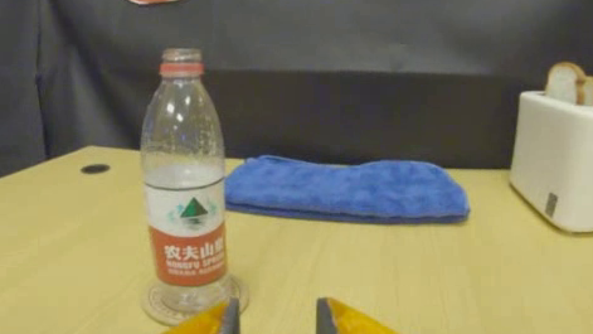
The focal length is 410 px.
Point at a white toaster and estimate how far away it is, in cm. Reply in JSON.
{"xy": [578, 167], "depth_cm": 35.0}
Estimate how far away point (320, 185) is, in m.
0.54
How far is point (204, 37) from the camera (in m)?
0.76
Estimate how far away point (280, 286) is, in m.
0.33
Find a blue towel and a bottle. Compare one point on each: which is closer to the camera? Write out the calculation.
Blue towel: at (383, 192), depth ~ 50.0 cm
Bottle: at (181, 138), depth ~ 26.6 cm
Depths: 26.6 < 50.0
Closer to the camera: bottle
